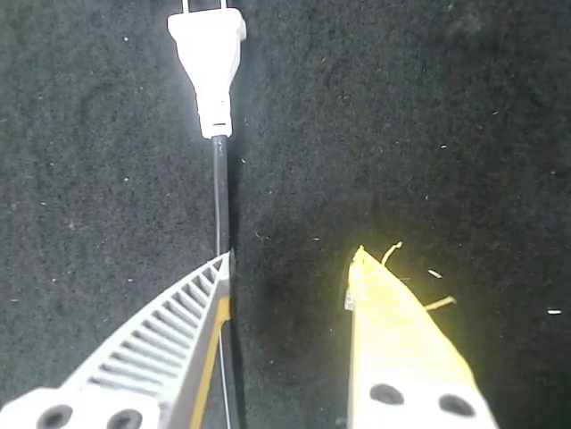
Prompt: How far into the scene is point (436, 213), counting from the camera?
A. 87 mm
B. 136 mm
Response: B

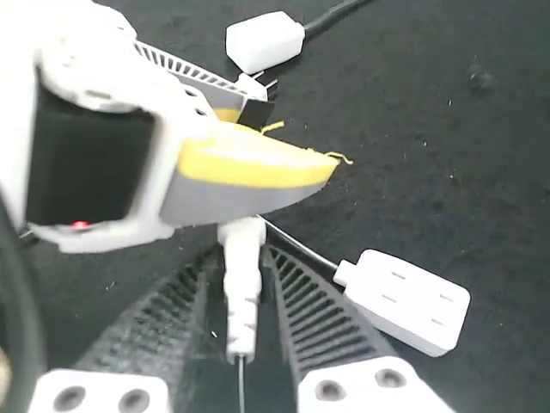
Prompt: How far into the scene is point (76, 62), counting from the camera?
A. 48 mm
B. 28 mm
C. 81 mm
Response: C

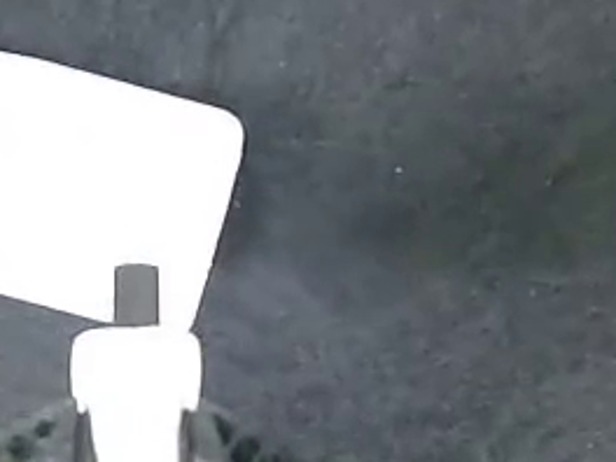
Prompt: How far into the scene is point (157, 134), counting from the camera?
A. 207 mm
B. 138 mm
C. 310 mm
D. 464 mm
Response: B

